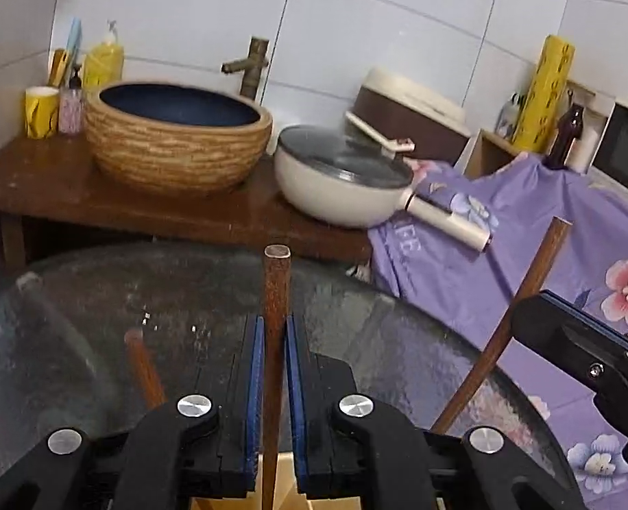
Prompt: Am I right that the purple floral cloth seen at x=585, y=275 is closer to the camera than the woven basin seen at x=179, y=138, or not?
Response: No

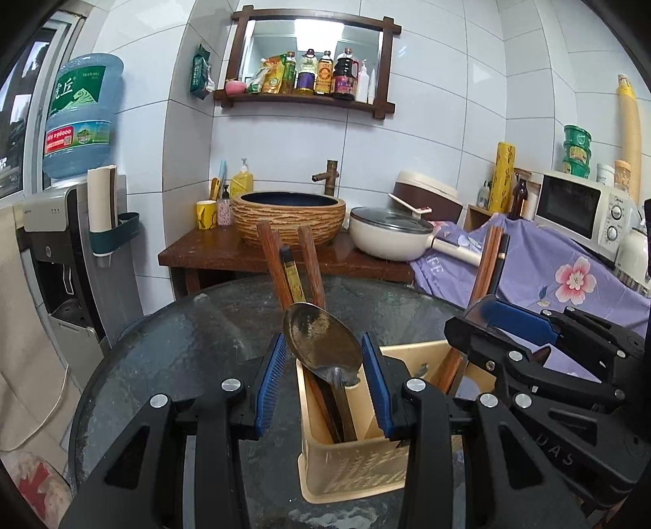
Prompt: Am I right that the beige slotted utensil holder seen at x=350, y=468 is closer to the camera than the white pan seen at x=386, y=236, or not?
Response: Yes

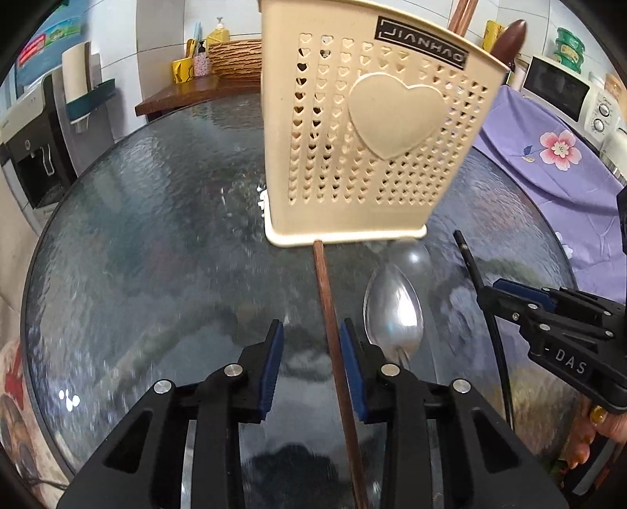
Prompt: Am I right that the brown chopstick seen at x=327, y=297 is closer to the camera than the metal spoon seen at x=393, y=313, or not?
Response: No

